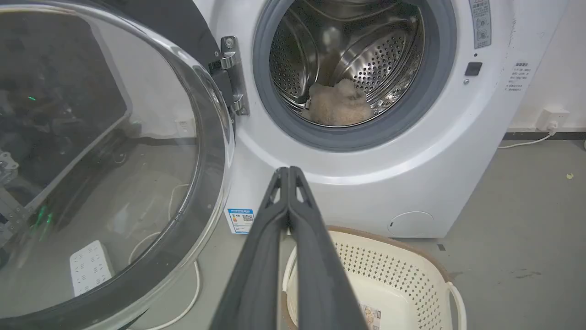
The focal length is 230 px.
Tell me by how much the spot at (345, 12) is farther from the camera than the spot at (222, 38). ~27.2 cm
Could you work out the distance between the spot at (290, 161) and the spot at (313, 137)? ~7.8 cm
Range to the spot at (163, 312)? ~53.7 cm
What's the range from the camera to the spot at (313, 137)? ~48.0 cm
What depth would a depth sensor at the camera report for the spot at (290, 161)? ~51.4 cm
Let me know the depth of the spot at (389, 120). ~46.5 cm
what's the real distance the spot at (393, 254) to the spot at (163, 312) ~57.0 cm
